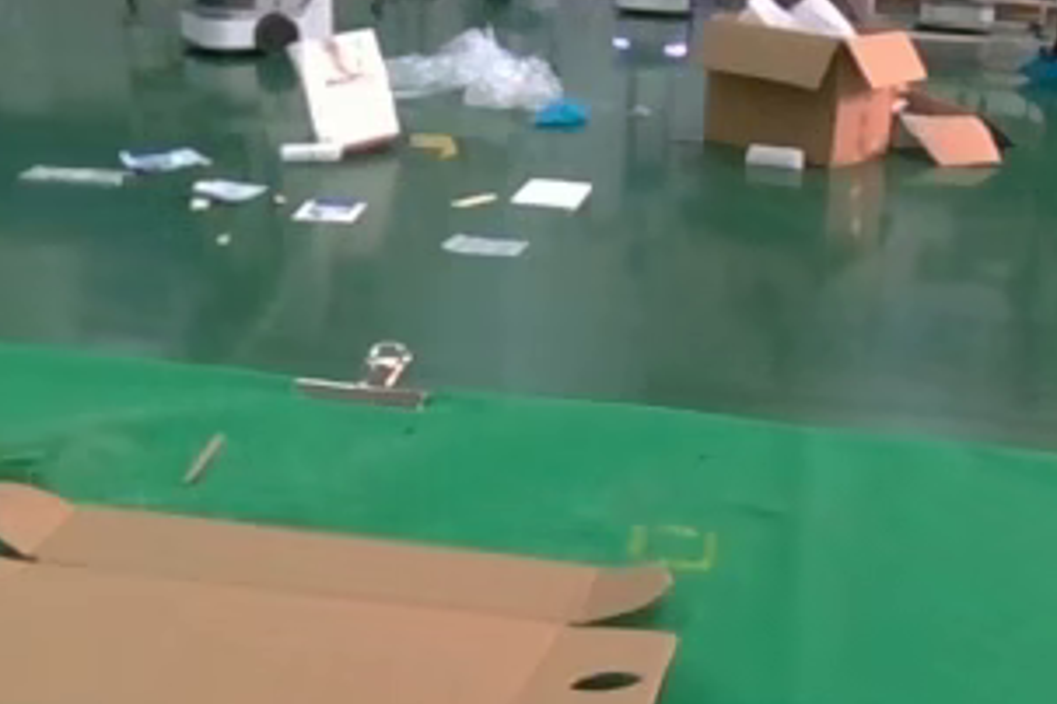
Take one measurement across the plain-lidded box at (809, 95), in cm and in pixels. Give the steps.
True span ≈ 59.0 cm
Opposite edges: (709, 86), (894, 103)
Span in the image = √((894 - 709)² + (103 - 86)²) = 186 px
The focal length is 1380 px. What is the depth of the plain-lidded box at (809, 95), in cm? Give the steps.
Depth = focal length · true span / span in the image = 1380 · 59.0 / 186 = 437.7 cm
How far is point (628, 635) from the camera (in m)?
0.518
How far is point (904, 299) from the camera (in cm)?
335.2
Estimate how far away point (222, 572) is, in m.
0.585
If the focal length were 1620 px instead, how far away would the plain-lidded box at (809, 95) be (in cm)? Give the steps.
Depth = focal length · true span / span in the image = 1620 · 59.0 / 186 = 513.9 cm
